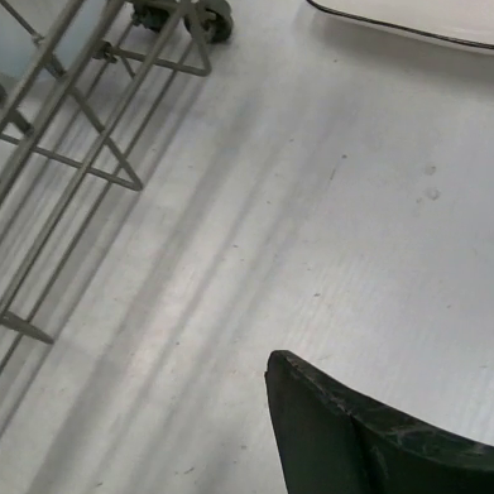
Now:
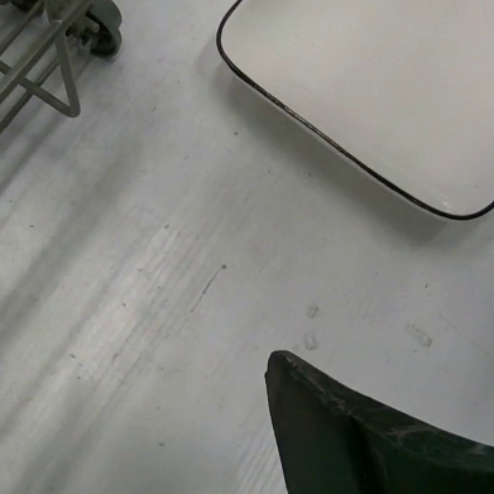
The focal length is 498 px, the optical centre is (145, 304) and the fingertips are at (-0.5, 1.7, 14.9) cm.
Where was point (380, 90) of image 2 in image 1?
out of view
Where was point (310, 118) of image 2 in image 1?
[391, 20]
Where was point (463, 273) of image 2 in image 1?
out of view
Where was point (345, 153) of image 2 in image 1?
[428, 34]
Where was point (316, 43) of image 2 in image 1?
out of view
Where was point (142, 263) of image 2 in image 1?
[277, 170]
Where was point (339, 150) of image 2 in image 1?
[422, 34]
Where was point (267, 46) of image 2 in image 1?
out of view
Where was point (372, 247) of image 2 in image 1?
[476, 107]
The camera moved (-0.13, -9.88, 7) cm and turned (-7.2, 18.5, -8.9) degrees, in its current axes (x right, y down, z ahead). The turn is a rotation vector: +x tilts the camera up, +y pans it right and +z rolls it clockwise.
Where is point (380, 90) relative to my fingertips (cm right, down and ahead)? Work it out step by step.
Match in image 1: out of view, so can't triangulate
Depth by eye: about 25.4 cm
Right of the camera: about 12.2 cm
Down from the camera: about -11.1 cm
From the fingertips = (right, down, depth) - fingertips = (12.2, -11.1, 25.4) - (-0.5, 1.7, 14.9) = (12.7, -12.8, 10.5) cm
Would the fingertips close on that exact spot? no
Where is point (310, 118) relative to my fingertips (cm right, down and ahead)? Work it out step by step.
Match in image 1: (391, 20)
Lens distortion: small
With the camera's turn undone = (391, 20) rotated by (7.2, -18.5, 8.9) degrees = (266, -2)
Parallax in y = -2 - 118 = -120 px
Pixels from centre = -2 - 304 = -306 px
Depth = (focal length * move down - pixels from centre * move ahead) / parallax = (498 * (-9.88) - (-306) * 7) / (-120) = (-4920.24 - (-2142)) / (-120) = -2778.24 / (-120) = 23.2 cm
Right of the camera = (x - centre x) * depth / focal length = (310 - 145) * 23.2 / 498 = 7.7 cm
Down from the camera = (y - centre y) * depth / focal length = (118 - 304) * 23.2 / 498 = -8.7 cm
From the fingertips = (right, down, depth) - fingertips = (7.7, -8.7, 23.2) - (-0.5, 1.7, 14.9) = (8.2, -10.4, 8.3) cm
Would the fingertips close on that exact spot? no
